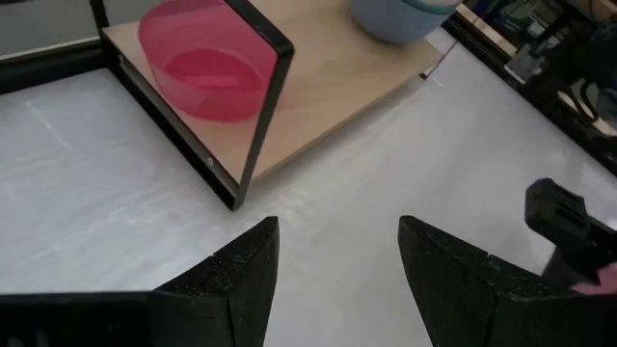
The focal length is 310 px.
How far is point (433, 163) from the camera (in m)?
0.42
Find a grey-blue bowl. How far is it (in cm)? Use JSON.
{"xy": [399, 20], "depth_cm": 38.5}
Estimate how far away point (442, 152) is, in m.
0.44
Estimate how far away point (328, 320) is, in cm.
26.3
